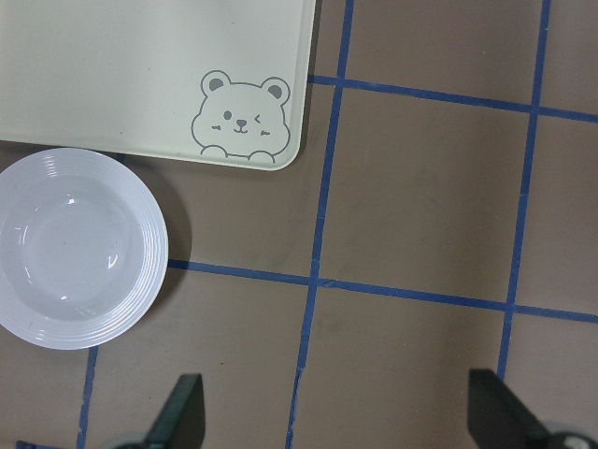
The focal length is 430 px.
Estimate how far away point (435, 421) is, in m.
0.521
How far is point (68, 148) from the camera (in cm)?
48.0
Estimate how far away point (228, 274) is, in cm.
51.5
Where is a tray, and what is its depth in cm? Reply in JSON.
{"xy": [112, 76], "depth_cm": 50.8}
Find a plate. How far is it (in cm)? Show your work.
Position in the image: (70, 247)
Endpoints: (84, 151), (84, 348)
Apparent size = 348 - 151 = 197 px
Physical size ≈ 22.2 cm
Depth = focal length × physical size / apparent size = 430 × 22.2 / 197 = 48.5 cm
